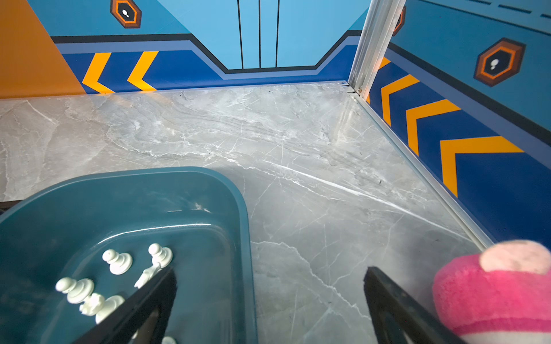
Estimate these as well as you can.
**Which way, right or left, should a helper shove the white pawn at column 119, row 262, as seen by the camera, so the gap between it and the gripper grows?
A. right
B. left**
B. left

**Imagine arms parked at each side of the frame. Which arm, right or left, would need to stretch more to reach the white pawn?
A. right
B. left**
A. right

